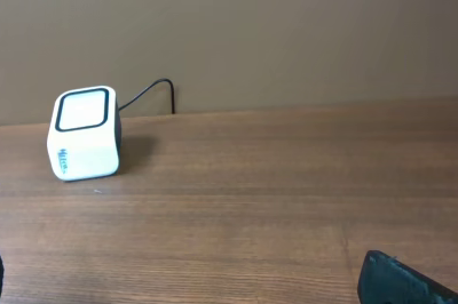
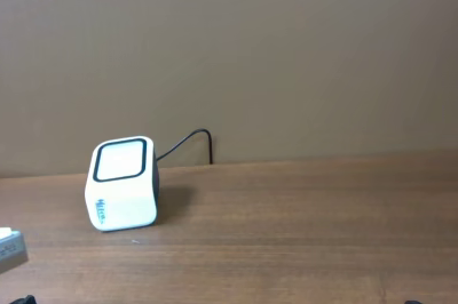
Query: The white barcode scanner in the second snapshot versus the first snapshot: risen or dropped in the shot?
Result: dropped
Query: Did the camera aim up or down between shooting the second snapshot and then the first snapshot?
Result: down
